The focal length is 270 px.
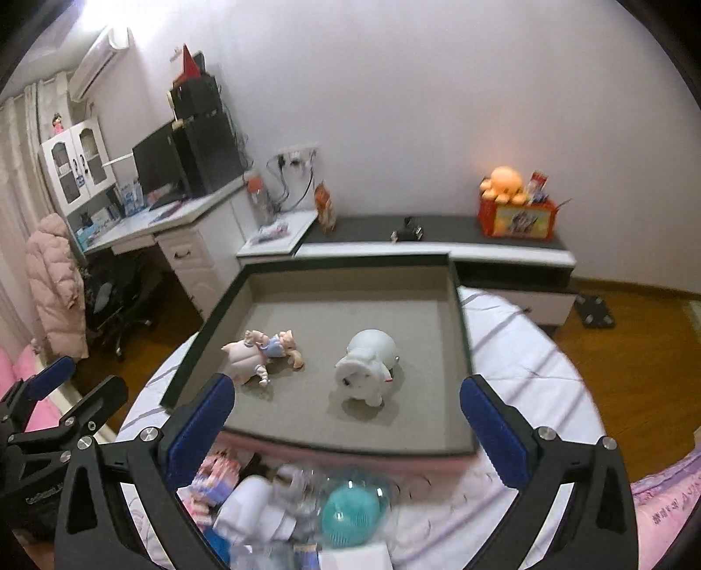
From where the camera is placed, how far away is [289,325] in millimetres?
338

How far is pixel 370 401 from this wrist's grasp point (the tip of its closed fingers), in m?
0.108

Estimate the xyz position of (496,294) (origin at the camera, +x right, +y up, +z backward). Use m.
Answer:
(0.598, 0.025, -0.953)

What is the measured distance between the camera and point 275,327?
33.7 centimetres

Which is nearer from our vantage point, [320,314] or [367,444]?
[367,444]

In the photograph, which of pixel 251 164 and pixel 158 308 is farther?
pixel 158 308

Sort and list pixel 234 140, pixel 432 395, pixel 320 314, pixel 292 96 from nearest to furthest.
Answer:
pixel 432 395 < pixel 320 314 < pixel 292 96 < pixel 234 140

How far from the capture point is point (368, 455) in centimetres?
15.7

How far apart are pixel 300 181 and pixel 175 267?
743 mm

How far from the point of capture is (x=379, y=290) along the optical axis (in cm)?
34.6

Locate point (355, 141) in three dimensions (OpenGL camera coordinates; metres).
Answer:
(0.046, 0.710, -1.060)

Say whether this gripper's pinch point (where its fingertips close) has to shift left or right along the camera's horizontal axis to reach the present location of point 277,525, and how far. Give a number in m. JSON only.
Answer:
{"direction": "left", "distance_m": 0.051}

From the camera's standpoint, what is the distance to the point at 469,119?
85.4cm

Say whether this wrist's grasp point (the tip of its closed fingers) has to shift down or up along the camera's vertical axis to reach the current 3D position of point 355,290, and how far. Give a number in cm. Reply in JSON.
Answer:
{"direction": "up", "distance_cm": 5.0}

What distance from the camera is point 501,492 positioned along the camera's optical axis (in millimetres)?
148

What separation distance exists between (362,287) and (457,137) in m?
1.003

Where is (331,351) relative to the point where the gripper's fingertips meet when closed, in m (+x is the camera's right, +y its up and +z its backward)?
(-0.016, -0.019, -0.166)

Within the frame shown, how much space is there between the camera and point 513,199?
2.737ft

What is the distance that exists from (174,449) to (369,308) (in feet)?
0.949

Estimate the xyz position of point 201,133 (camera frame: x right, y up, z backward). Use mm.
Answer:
(-629, 734, -892)

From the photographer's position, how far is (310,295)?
367 millimetres

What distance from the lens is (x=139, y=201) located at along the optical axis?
59.14 inches

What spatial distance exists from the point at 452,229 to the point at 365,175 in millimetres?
470

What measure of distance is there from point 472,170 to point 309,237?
0.805 metres

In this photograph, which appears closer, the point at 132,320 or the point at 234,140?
the point at 234,140

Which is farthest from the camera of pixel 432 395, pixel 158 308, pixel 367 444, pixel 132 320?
pixel 158 308

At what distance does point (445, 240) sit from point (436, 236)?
0.172 feet
